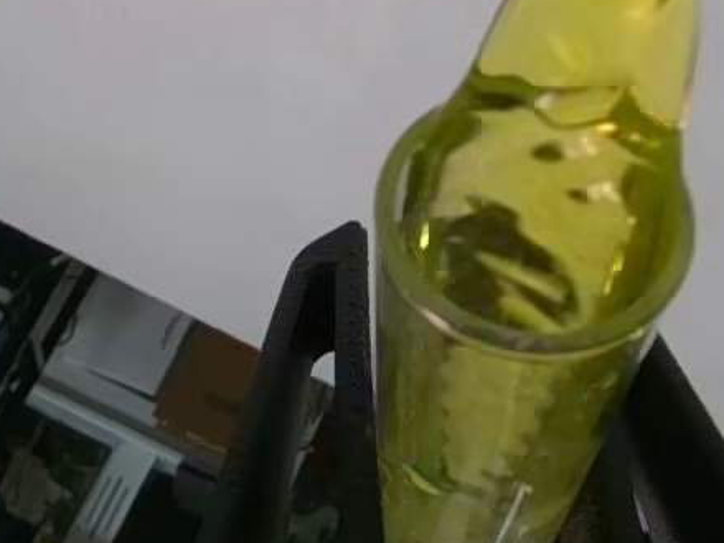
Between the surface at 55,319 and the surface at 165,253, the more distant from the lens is the surface at 55,319.
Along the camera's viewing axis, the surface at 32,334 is 91 inches out.
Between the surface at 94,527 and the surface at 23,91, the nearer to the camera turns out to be the surface at 23,91.
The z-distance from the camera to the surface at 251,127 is 11 inches.
